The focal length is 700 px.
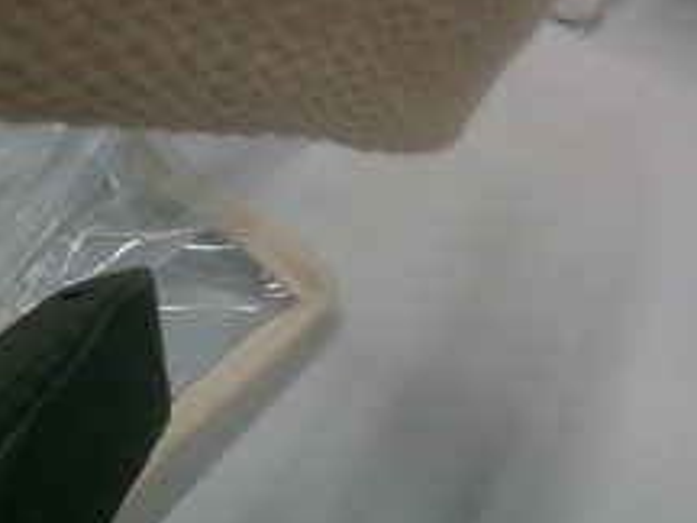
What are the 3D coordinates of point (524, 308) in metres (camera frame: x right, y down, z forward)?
(0.049, 0.013, 0.189)

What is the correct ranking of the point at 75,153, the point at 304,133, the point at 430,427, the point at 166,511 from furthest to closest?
the point at 75,153
the point at 430,427
the point at 166,511
the point at 304,133

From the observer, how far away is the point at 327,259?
0.192 metres

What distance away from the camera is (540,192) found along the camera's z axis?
0.740 feet

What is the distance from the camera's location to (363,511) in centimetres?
14.5

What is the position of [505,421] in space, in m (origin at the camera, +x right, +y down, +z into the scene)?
(0.037, 0.038, 0.164)

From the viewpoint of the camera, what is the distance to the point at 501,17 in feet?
0.210

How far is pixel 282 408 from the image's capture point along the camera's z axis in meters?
0.159

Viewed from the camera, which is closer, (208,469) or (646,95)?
(208,469)

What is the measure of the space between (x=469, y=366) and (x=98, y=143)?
0.121 m

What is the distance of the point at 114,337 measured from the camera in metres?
0.079

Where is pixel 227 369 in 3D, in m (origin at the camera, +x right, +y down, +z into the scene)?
(-0.025, 0.023, 0.153)

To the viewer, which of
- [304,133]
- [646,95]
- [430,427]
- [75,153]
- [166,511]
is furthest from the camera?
[646,95]

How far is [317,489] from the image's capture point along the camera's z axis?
147 mm

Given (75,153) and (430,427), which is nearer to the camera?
(430,427)

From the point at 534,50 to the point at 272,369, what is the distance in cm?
19.5

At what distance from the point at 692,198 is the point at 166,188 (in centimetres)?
17.5

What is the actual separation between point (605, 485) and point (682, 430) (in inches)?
1.17

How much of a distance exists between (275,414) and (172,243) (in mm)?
51

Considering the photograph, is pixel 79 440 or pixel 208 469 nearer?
pixel 79 440

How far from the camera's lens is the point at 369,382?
0.167 metres

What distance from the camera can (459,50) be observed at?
64 millimetres
